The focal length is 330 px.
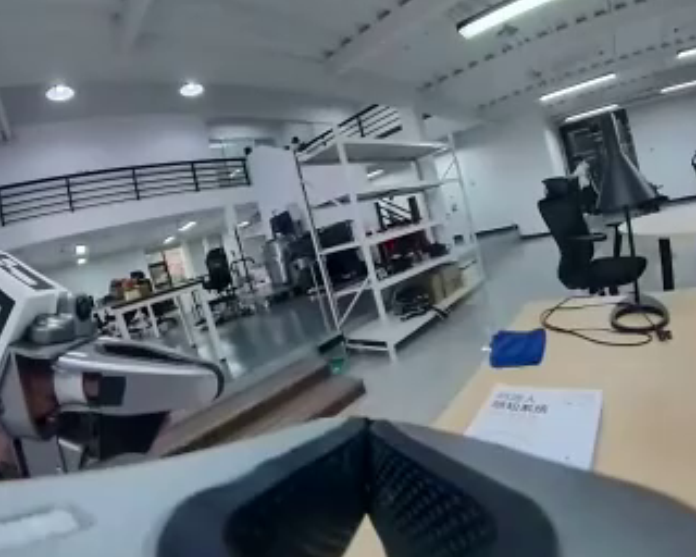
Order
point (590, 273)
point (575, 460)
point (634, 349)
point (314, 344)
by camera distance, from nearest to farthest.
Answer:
point (575, 460) → point (634, 349) → point (590, 273) → point (314, 344)

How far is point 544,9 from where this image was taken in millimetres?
2369

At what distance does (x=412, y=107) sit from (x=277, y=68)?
2064 millimetres

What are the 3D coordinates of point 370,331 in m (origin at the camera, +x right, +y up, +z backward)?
(0.210, -0.496, -3.038)

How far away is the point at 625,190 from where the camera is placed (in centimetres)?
54.2

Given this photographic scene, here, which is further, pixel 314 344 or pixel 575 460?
pixel 314 344

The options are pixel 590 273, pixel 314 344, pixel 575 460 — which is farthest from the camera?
pixel 314 344

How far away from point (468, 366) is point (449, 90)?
4.008 metres

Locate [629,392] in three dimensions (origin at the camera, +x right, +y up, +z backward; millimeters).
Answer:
(464, -200, -431)

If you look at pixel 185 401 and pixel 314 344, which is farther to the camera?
pixel 314 344

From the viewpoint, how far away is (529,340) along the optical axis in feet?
2.339

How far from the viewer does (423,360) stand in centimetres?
262.5

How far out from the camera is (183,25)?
1832 mm

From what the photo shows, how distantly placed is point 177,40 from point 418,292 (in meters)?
3.011

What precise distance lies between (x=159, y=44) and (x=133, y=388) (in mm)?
2755

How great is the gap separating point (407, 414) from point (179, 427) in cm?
149.5

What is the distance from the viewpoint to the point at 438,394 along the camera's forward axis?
6.770 feet

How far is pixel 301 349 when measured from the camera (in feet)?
9.180

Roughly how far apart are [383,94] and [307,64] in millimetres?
1174

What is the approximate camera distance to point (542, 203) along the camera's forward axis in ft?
6.978

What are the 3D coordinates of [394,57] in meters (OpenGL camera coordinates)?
(0.488, 2.392, -3.099)

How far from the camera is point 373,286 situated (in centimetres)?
256.2

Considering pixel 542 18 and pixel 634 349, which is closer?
pixel 634 349
